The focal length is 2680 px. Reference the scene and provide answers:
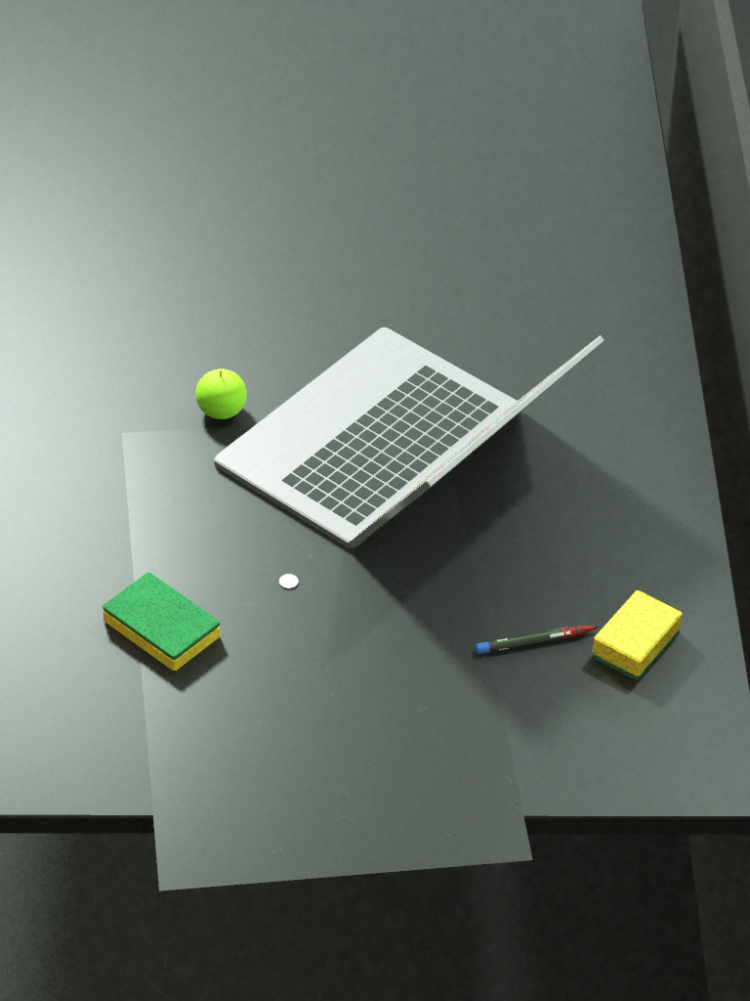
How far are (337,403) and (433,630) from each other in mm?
366

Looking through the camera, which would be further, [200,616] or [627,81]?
[627,81]

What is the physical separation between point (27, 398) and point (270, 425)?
294 millimetres

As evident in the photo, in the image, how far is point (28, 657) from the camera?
287.6 centimetres

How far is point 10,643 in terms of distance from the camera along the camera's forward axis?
289.0 cm

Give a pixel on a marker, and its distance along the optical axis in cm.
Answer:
[532, 638], 290.0 cm

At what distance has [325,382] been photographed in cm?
318.4

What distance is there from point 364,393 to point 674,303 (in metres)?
0.43

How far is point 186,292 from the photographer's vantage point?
10.873ft

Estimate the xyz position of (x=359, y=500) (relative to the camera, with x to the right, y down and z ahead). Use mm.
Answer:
(-17, -1, 3042)

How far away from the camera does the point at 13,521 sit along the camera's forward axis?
3.02 metres

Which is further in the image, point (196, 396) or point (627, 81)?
point (627, 81)

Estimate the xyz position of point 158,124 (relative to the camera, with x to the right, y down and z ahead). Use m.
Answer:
(-0.288, -0.499, 3.559)

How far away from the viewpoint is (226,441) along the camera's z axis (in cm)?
312.4

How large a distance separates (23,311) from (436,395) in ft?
1.72

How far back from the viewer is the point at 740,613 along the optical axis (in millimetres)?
3350

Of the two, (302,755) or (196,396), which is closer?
(302,755)

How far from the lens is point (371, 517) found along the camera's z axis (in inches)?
119.04
